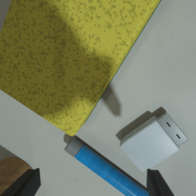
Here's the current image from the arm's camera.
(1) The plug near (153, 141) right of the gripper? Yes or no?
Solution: yes
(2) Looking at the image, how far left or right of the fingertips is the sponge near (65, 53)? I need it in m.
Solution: Roughly 0.018 meters to the left for the sponge near (65, 53).
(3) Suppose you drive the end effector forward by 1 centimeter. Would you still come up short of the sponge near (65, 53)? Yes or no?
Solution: yes
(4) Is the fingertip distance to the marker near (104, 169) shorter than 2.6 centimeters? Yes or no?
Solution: no
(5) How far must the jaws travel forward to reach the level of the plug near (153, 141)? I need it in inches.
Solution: Roughly 1.4 inches ahead of the tips.
